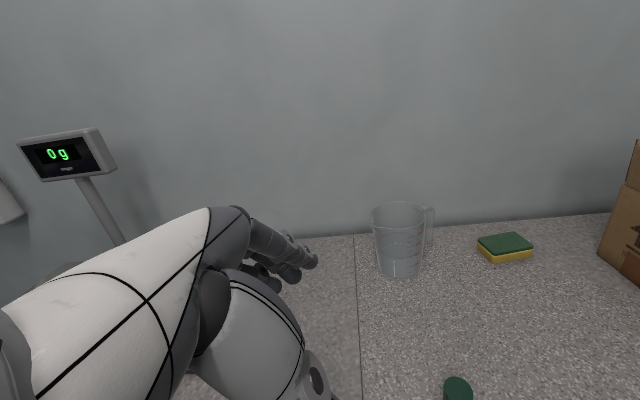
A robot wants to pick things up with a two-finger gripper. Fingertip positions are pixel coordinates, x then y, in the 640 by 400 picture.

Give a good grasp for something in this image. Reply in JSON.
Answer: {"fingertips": [[472, 245], [511, 263]]}

